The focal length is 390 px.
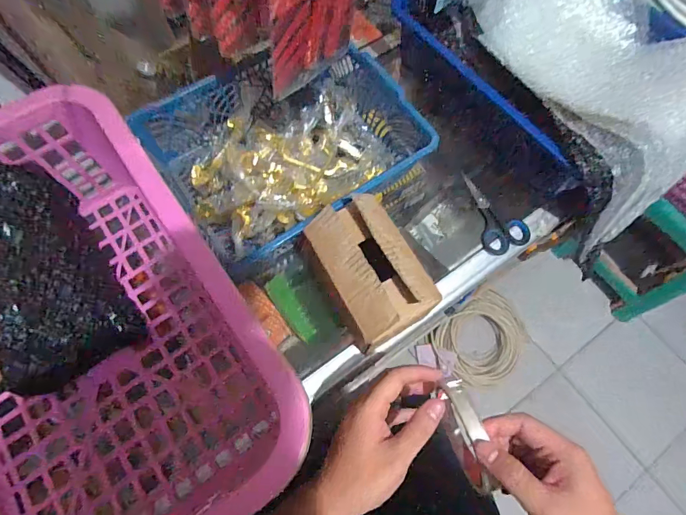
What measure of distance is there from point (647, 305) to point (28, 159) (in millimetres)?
1691

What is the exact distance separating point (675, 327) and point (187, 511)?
1.711 metres

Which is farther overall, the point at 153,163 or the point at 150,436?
the point at 153,163

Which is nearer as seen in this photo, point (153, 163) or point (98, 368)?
point (98, 368)

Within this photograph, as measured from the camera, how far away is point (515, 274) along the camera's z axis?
1.817m

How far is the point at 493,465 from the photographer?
270 millimetres

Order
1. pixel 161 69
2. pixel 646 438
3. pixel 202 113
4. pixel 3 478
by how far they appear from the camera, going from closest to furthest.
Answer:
pixel 3 478 → pixel 202 113 → pixel 161 69 → pixel 646 438

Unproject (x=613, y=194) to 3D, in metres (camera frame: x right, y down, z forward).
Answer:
(0.284, -0.066, 0.407)

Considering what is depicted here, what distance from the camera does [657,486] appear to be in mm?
1256

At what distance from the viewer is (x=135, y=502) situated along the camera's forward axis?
37.1 cm

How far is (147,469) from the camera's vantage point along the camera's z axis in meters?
0.382

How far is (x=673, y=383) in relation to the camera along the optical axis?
1.390 meters

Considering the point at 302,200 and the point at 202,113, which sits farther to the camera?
the point at 202,113

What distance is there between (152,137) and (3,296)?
0.222m

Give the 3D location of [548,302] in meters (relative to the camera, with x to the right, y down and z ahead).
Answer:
(0.907, 0.198, 1.713)

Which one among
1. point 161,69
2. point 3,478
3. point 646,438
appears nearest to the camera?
point 3,478

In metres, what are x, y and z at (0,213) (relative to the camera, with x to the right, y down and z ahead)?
(-0.321, -0.041, 0.364)

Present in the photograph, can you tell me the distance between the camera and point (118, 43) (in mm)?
643

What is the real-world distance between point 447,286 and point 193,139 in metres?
0.364

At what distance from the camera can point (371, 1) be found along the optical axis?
0.520 metres

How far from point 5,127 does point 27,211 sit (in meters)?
0.079

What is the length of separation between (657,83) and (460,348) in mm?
1036

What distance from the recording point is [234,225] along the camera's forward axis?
1.380 feet
